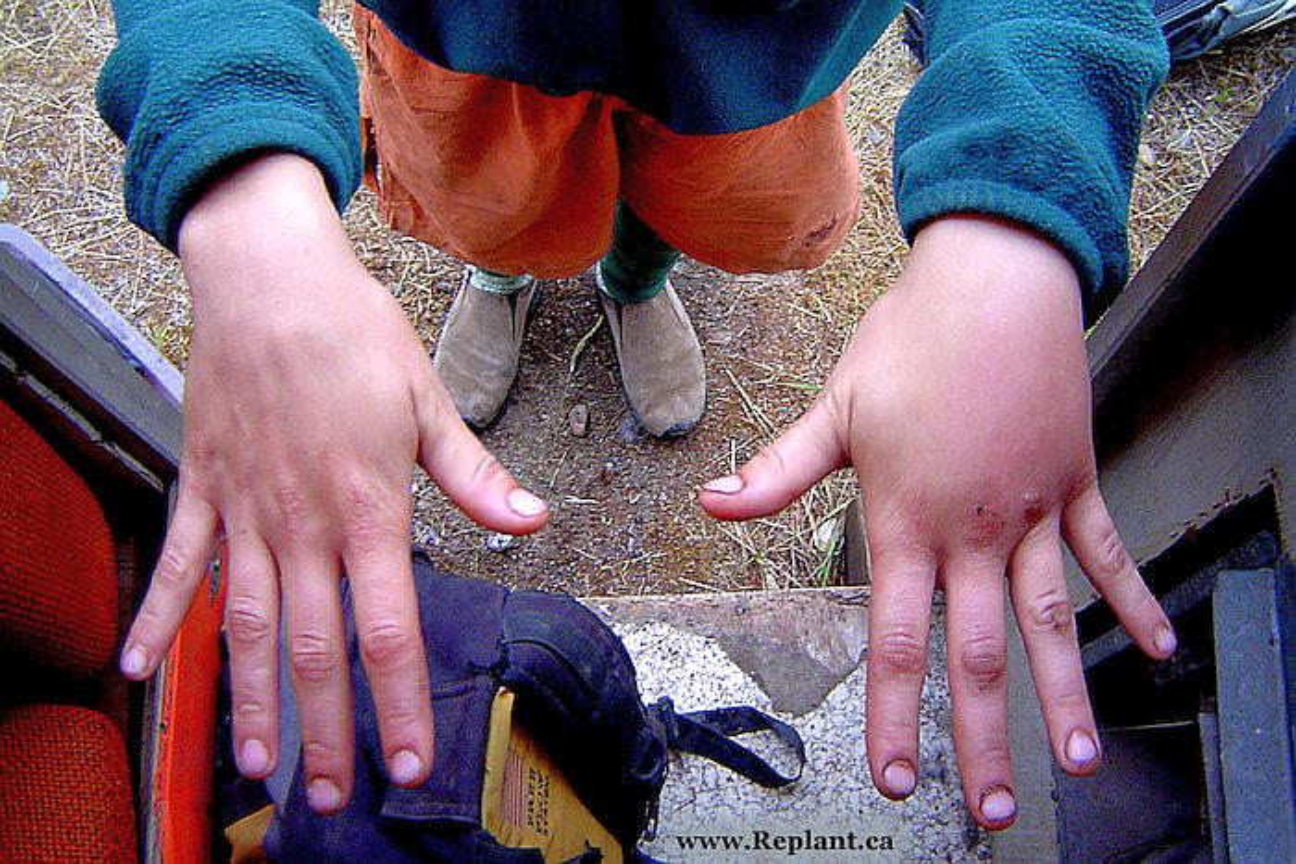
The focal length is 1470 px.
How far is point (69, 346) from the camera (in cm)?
102.6
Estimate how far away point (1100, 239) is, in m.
0.731
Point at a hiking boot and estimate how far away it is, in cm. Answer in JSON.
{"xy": [658, 361], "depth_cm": 158.7}
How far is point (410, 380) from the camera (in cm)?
70.9
